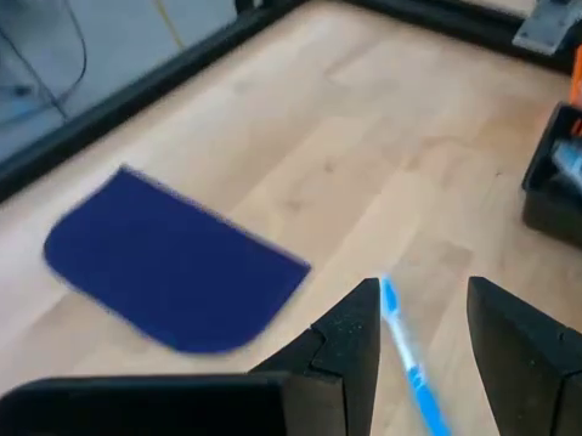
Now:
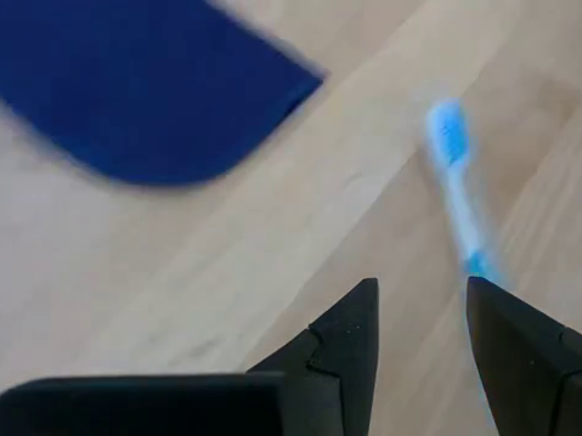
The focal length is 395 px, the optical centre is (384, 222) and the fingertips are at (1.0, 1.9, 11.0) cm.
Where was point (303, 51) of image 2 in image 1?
[294, 252]
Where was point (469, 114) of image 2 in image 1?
[398, 280]
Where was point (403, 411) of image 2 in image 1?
out of view
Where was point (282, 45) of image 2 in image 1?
[281, 250]
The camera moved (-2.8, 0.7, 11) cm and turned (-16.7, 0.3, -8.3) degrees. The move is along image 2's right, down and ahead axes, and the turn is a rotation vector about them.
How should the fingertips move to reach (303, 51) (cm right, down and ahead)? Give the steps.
Match in image 1: (294, 252)
Lens distortion: small
Without the rotation = (294, 252) rotated by (16.7, -0.3, 8.3) degrees = (295, 122)
Disparity in y = 122 − 51 = 71 px
Pixels from centre = 122 − 222 = -100 px
Depth = (focal length × move down − pixels from centre × move ahead) ÷ disparity = (395 × 0.7 − (-100) × 11) ÷ 71 = (276.5 − (-1100)) ÷ 71 = 1376.5 ÷ 71 = 19.4 cm
Right of the camera = (x − centre x) × depth ÷ focal length = (303 − 384) × 19.4 ÷ 395 = -4.0 cm
Down from the camera = (y − centre y) × depth ÷ focal length = (51 − 222) × 19.4 ÷ 395 = -8.4 cm
Offset = (right, down, depth) − fingertips = (-4.0, -8.4, 19.4) − (1.0, 1.9, 11.0) = (-5.0, -10.3, 8.4) cm
Between the fingers? no
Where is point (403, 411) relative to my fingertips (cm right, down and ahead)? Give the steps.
Match in image 1: out of view, so can't triangulate
Depth by eye ≈ 14.0 cm
Right of the camera = (x − centre x) × depth ÷ focal length = (403 − 384) × 14.0 ÷ 395 = 0.7 cm
Down from the camera = (y − centre y) × depth ÷ focal length = (411 − 222) × 14.0 ÷ 395 = 6.7 cm
Offset = (right, down, depth) − fingertips = (0.7, 6.7, 14.0) − (1.0, 1.9, 11.0) = (-0.3, 4.8, 3.0) cm
Between the fingers? no
